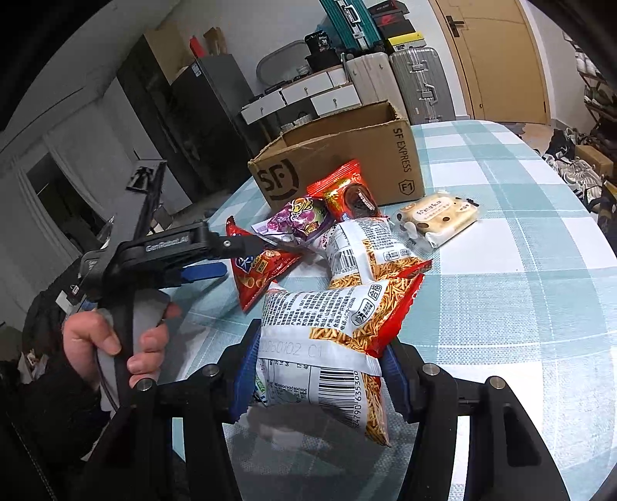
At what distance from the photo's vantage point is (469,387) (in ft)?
0.215

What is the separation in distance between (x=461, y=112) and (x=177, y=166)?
3.509 m

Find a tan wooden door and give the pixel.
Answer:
[497, 58]

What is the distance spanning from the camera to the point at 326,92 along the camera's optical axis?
5.182 feet

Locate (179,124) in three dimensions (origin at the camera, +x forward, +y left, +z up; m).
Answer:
(2.110, 1.694, 1.723)

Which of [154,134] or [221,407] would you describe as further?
[154,134]

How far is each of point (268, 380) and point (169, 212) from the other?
4.181 metres

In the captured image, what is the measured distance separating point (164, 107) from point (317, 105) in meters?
1.978

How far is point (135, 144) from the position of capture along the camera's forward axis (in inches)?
94.23

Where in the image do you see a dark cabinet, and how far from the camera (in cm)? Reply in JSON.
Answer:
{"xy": [208, 112], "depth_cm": 187.0}

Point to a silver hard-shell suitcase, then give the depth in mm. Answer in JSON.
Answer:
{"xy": [422, 83], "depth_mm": 1254}

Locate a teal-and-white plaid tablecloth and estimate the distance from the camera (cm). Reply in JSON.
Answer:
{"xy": [520, 246], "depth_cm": 16.9}

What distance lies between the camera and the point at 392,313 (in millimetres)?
97

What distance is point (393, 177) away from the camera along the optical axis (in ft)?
0.882

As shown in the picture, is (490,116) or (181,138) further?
(181,138)

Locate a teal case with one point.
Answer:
(343,19)

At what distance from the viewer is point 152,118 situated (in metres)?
2.066

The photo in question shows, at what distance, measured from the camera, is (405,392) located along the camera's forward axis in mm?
68

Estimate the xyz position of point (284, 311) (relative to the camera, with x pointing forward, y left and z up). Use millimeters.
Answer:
(107, 16, -21)

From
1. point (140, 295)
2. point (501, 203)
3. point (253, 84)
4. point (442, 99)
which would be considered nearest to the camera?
point (140, 295)

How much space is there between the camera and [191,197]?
117.91 inches

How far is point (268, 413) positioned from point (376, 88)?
6.685 ft
